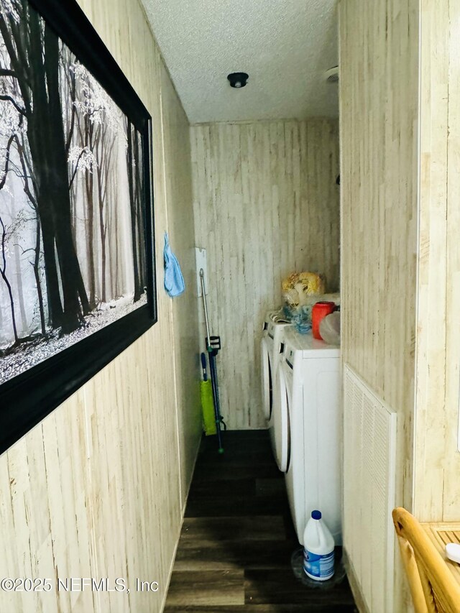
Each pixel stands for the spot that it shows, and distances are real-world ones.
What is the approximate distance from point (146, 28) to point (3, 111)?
150cm

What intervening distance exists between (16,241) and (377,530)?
4.72ft

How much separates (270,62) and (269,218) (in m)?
1.23

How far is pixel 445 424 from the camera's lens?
1.10 m

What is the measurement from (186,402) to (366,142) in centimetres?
186

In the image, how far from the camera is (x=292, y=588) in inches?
70.3

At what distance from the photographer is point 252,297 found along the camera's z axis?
10.9 ft

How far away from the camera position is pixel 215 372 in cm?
327

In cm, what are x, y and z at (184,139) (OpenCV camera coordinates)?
(-34, -125, 287)

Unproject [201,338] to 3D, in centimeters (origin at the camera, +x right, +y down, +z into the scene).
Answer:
(-25, 28, 336)

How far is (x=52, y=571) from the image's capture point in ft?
2.54

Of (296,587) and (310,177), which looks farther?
(310,177)

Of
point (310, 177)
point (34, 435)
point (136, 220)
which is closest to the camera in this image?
point (34, 435)

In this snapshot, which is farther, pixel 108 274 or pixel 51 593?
pixel 108 274

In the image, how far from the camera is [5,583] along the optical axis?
24.2 inches

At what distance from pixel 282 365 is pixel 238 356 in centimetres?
117

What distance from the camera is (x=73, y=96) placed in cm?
90

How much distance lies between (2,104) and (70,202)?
28 centimetres

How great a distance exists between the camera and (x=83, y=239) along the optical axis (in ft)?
3.10

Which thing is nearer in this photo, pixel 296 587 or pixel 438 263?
pixel 438 263

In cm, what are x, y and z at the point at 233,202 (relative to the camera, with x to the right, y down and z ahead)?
(3, -89, 325)

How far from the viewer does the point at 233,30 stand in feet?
6.21

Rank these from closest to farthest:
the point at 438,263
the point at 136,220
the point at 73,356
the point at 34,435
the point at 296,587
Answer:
the point at 34,435
the point at 73,356
the point at 438,263
the point at 136,220
the point at 296,587
